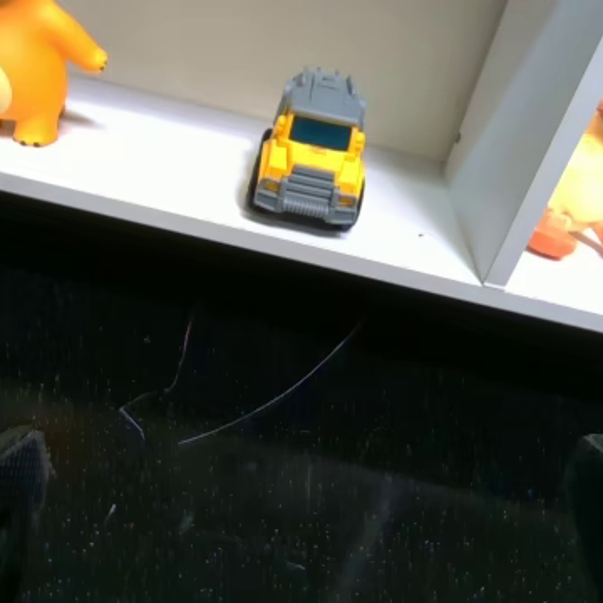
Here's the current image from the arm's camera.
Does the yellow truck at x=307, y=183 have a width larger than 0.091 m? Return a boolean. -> false
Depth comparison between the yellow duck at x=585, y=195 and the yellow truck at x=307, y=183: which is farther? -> the yellow duck
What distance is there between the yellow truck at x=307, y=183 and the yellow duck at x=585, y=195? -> 0.191 m
